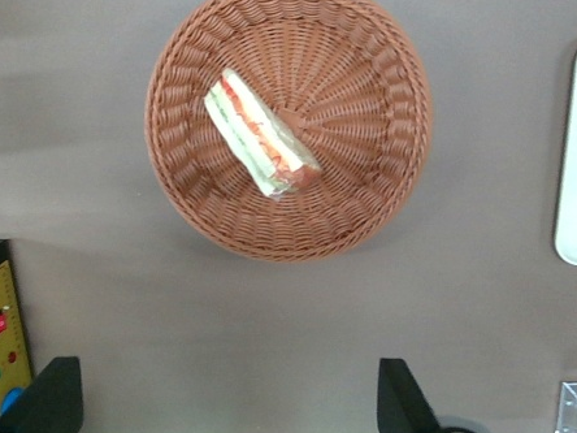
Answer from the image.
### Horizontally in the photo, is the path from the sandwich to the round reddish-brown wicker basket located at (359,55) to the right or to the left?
right

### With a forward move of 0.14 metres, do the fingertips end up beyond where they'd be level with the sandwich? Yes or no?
No

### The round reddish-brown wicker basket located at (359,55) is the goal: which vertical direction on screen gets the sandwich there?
up

